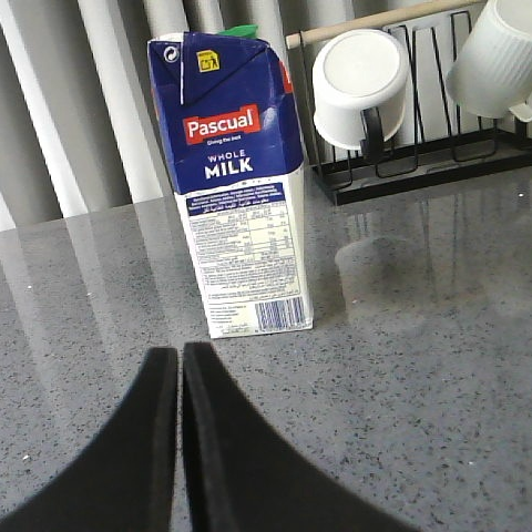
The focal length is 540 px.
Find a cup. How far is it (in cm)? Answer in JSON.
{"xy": [361, 67], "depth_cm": 52.3}
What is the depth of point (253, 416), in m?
0.083
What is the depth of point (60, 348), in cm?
42.7
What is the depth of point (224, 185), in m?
0.346
